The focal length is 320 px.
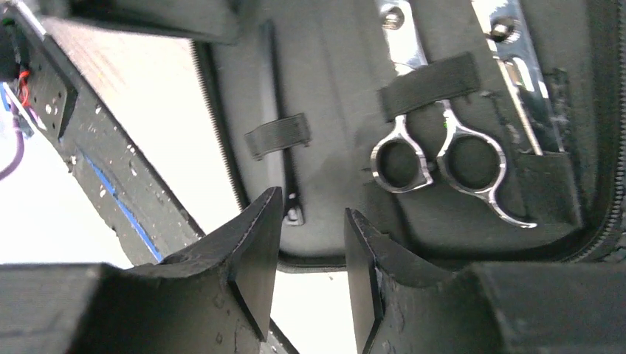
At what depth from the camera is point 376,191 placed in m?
0.161

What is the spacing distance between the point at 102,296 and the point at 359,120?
5.46 inches

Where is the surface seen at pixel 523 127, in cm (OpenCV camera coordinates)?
(7.9, -1.9, 12.0)

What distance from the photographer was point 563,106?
111mm

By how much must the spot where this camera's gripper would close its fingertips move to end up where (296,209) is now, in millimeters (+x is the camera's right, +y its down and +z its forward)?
(-8, 2, 41)

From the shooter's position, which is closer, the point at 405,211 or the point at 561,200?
the point at 561,200

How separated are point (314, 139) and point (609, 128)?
121 millimetres

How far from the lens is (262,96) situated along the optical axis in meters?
0.186

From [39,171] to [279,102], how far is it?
37.3cm

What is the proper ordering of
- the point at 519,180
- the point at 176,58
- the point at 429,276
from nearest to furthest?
the point at 429,276 < the point at 519,180 < the point at 176,58

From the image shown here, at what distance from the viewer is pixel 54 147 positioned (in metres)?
0.344

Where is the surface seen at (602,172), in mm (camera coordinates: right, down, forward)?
(99, -2, 109)

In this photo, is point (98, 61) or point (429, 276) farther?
point (98, 61)

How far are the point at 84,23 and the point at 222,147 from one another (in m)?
0.096

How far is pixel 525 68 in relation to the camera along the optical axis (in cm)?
11.5

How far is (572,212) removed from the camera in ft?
0.381

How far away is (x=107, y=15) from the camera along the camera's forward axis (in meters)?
0.135

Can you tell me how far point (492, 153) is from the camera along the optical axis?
0.128 meters

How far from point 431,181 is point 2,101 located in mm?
497

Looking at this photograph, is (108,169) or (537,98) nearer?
(537,98)

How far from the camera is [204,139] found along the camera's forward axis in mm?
229

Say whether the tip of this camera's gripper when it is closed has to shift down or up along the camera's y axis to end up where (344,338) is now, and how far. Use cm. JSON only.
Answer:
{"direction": "down", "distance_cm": 8.5}

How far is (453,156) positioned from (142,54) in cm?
23.7

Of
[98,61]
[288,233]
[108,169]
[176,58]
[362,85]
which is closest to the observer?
[362,85]

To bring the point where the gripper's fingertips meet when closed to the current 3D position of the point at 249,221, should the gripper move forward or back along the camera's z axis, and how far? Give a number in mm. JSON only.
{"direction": "back", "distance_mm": 30}

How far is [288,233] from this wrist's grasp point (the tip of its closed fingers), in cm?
5.5

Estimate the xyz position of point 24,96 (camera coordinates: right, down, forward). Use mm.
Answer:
(-316, -88, 344)
